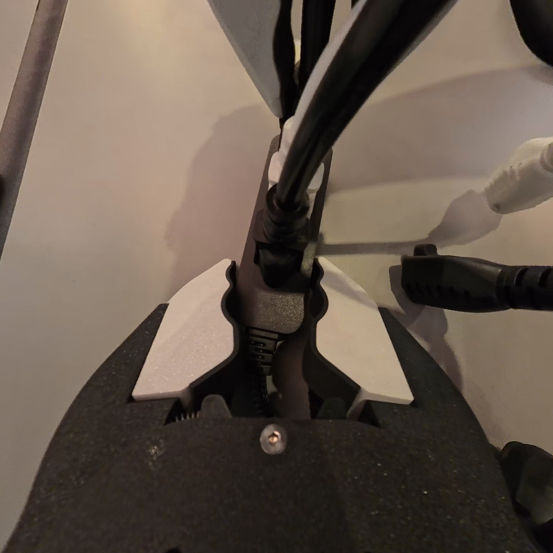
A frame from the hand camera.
In camera coordinates, point (124, 254) has a depth of 14.8 centimeters.
In camera coordinates, point (231, 231) has a depth of 15.3 centimeters.
In camera coordinates, point (195, 234) has a depth of 15.2 centimeters.
In camera coordinates, point (321, 197) has a depth of 13.3 centimeters.
In camera coordinates, point (10, 123) has a depth of 16.9 centimeters.
In camera coordinates, point (483, 244) has a depth of 15.3 centimeters.
In the real scene, point (10, 123) and point (231, 231) are separated by 18.4 centimeters, point to point.
Point (537, 537) has a depth from the camera of 8.0 centimeters.
